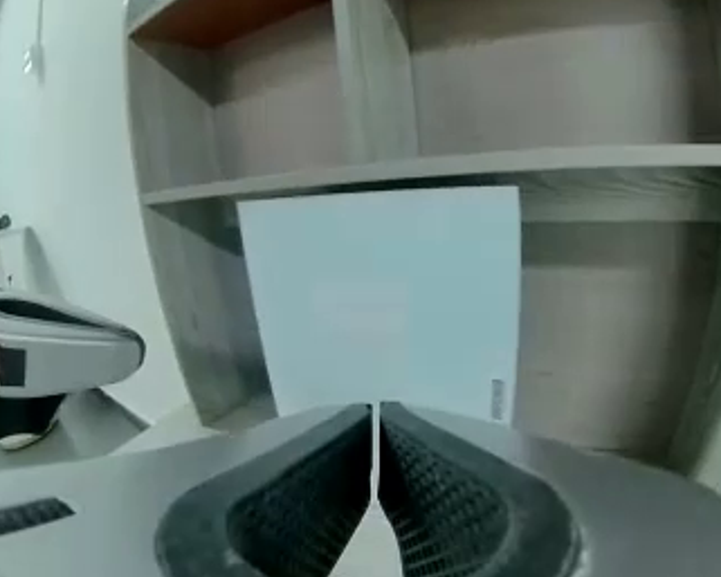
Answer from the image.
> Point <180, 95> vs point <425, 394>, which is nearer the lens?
point <425, 394>
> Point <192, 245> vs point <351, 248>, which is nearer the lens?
point <351, 248>
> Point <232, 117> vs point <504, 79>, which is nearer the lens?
point <504, 79>
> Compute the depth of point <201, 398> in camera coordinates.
48.1cm
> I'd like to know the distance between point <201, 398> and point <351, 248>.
37.2cm
